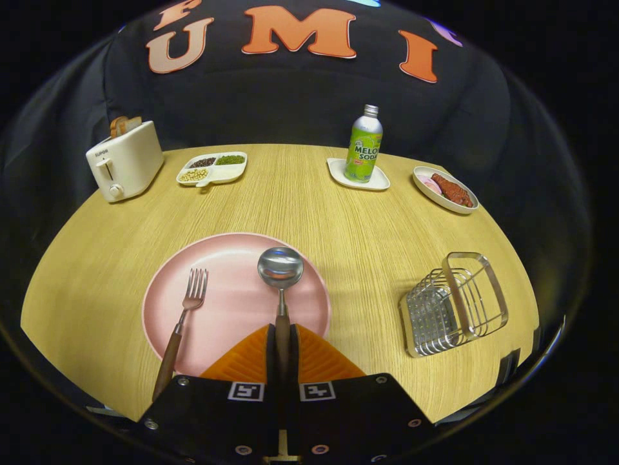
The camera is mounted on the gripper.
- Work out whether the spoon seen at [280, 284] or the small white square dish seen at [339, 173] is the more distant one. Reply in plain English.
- In this photo, of the spoon seen at [280, 284] and the small white square dish seen at [339, 173], the more distant one is the small white square dish.
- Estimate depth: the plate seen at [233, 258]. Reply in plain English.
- Relative to the camera, the plate seen at [233, 258] sits at a depth of 24.9 centimeters.
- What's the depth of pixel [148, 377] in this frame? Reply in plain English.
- The camera sees pixel [148, 377] at a depth of 11.3 centimeters.
